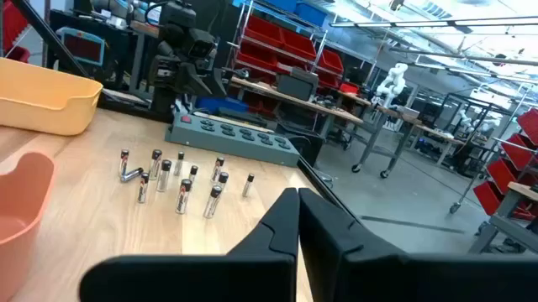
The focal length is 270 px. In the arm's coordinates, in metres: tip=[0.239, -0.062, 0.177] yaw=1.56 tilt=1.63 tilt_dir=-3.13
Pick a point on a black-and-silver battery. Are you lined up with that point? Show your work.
Black-and-silver battery: pixel (215, 191)
Where the gripper would land if it went straight down: below the picture
Gap right in the picture ≈ -0.048 m
Gap up in the picture ≈ 0.252 m
Picture right, in the arm's axes = (cos(yaw), sin(yaw)) = (cos(1.56), sin(1.56)) = (0.011, 1.000)
Picture up, in the arm's axes = (-sin(yaw), cos(yaw)) = (-1.000, 0.011)
Move = gap right * picture right + gap up * picture up = -0.048 * (0.011, 1.000) + 0.252 * (-1.000, 0.011) = (-0.253, -0.045) m
Target = tip + move = (0.239, -0.062) + (-0.253, -0.045) = (-0.014, -0.107) m
Length of the move = sqrt((-0.253)^2 + (-0.045)^2) = 0.257 m
Lined up (within 0.02 m)? 0.257 >= 0.02, so no
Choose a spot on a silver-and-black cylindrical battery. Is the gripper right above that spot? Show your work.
Silver-and-black cylindrical battery: pixel (186, 187)
Where the gripper would land if it went straight down: below the picture
Gap right in the picture ≈ -0.087 m
Gap up in the picture ≈ 0.246 m
Picture right, in the arm's axes = (cos(yaw), sin(yaw)) = (cos(1.56), sin(1.56)) = (0.011, 1.000)
Picture up, in the arm's axes = (-sin(yaw), cos(yaw)) = (-1.000, 0.011)
Move = gap right * picture right + gap up * picture up = -0.087 * (0.011, 1.000) + 0.246 * (-1.000, 0.011) = (-0.247, -0.084) m
Target = tip + move = (0.239, -0.062) + (-0.247, -0.084) = (-0.008, -0.146) m
Length of the move = sqrt((-0.247)^2 + (-0.084)^2) = 0.261 m
Lined up (within 0.02 m)? 0.261 >= 0.02, so no
